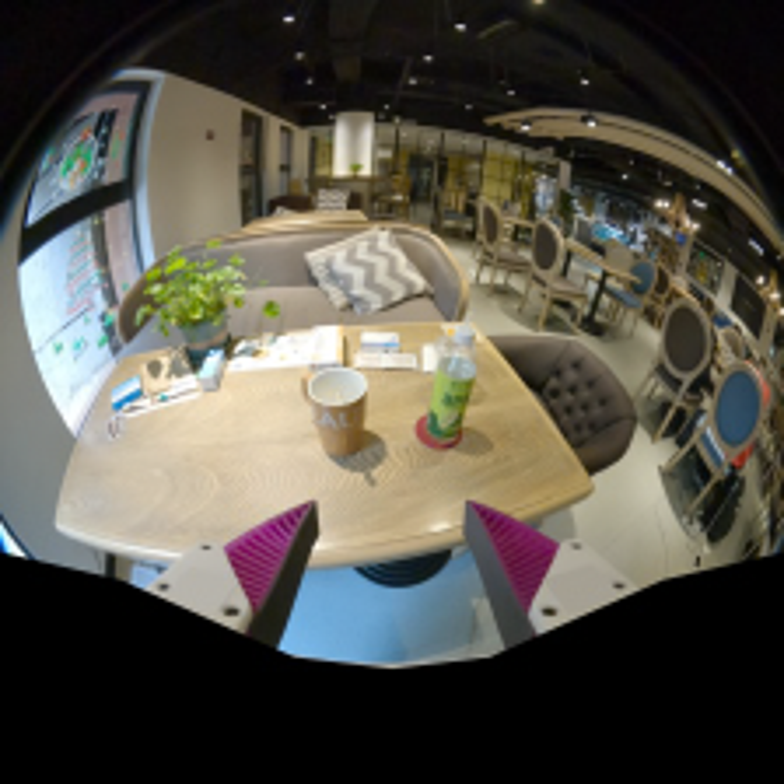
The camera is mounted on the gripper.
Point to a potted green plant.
(197, 295)
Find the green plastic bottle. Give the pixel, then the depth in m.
(453, 383), 0.45 metres
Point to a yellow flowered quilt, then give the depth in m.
I can't see the yellow flowered quilt here.
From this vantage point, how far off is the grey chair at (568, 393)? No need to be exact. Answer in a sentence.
I'd estimate 0.96 metres.
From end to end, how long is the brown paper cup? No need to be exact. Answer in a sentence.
It's 0.14 metres long.
